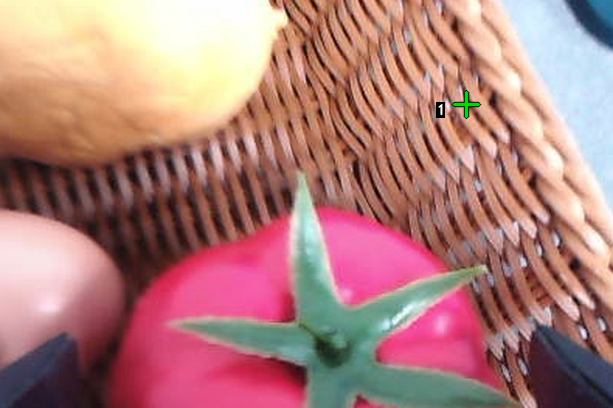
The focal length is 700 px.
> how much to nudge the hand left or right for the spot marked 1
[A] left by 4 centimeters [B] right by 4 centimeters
B
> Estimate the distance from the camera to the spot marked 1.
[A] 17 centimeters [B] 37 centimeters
A
